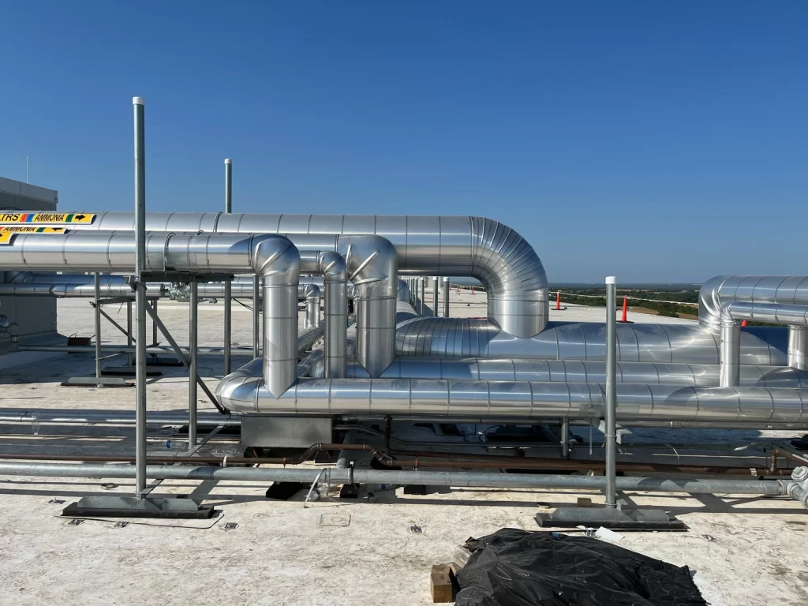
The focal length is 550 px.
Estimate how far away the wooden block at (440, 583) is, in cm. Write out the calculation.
Edge pixels: (440, 563), (443, 603)
Actual size: about 33.6 cm
Size in the image = sqrt((443 - 440)^2 + (603 - 563)^2) = 40 px
Distance from the camera = focal length * actual size / size in the image = 550 * 33.6 / 40 = 462.0 cm
